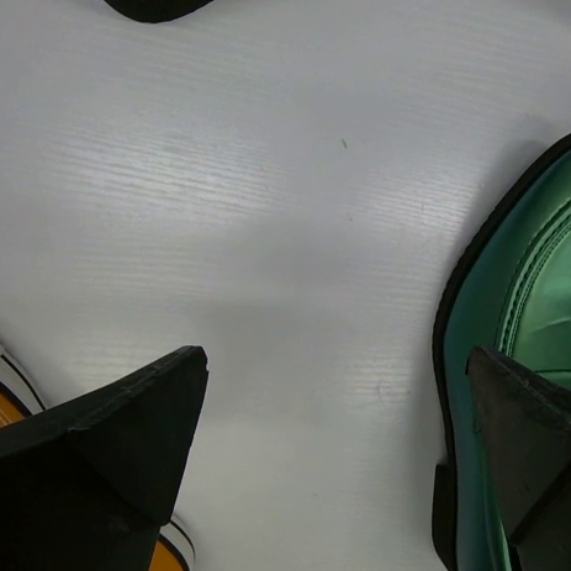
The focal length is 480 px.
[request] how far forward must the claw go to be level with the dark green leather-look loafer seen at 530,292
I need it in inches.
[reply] 3.7 inches
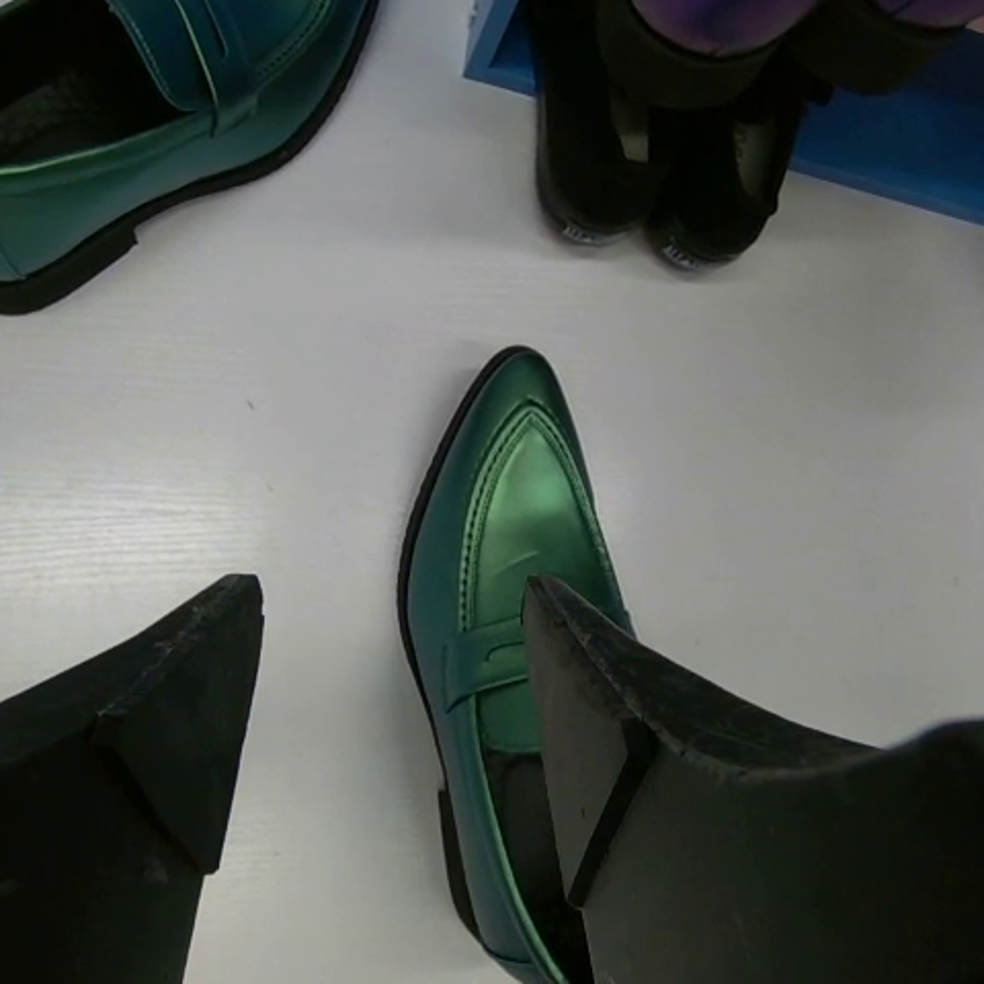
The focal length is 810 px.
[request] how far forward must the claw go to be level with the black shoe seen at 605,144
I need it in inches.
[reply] 11.9 inches
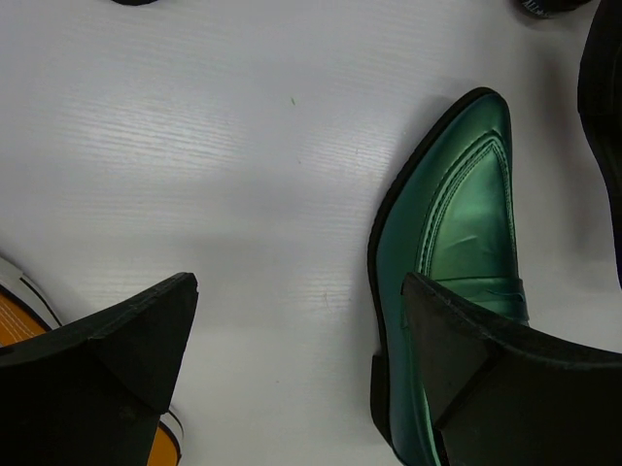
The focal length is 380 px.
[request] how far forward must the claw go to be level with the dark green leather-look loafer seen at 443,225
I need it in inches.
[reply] 3.7 inches
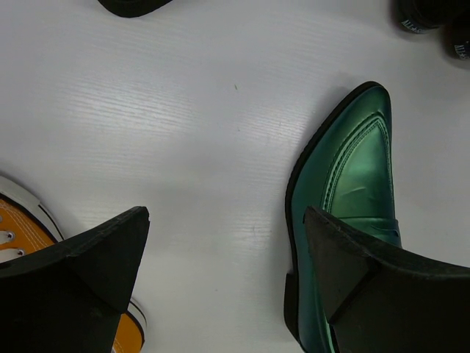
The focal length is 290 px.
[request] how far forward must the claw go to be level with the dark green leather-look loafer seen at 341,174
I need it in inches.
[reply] 4.0 inches
